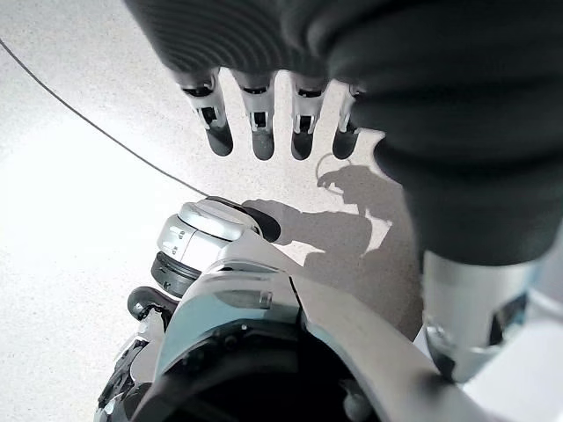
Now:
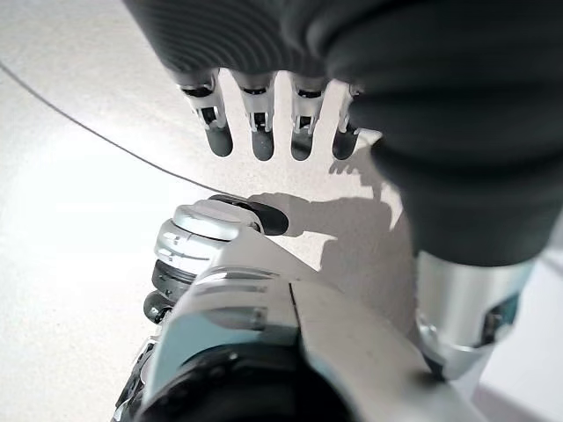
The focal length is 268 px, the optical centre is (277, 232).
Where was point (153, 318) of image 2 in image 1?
[136, 315]
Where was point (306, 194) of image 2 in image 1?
[298, 204]
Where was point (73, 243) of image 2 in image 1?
[60, 231]
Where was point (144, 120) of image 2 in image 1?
[148, 117]
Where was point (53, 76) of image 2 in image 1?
[60, 62]
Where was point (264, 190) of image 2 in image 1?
[259, 196]
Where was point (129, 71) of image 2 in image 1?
[139, 68]
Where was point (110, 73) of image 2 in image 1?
[119, 67]
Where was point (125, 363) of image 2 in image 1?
[99, 359]
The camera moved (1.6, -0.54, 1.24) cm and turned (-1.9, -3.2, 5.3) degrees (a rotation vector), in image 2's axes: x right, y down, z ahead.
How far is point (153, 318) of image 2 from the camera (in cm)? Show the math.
Same point in image 1: (136, 315)
Lens distortion: small
Without the rotation = (136, 315) rotated by (1.9, 3.2, -5.3) degrees = (163, 315)
Parallax in x = 163 - 153 = 10 px
Pixels from centre = 163 - 277 = -114 px
Depth = (focal length * move right - pixels from centre * move ahead) / parallax = (268 * 1.6 - (-114) * 1.24) / 10 = (428.8 - (-141.36)) / 10 = 570.16 / 10 = 57.0 cm
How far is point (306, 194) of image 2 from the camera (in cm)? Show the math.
Same point in image 1: (298, 204)
Lens distortion: small
Without the rotation = (298, 204) rotated by (1.9, 3.2, -5.3) degrees = (310, 192)
Parallax in x = 310 - 306 = 4 px, too small to triangulate
Depth by eye ≈ 66.8 cm
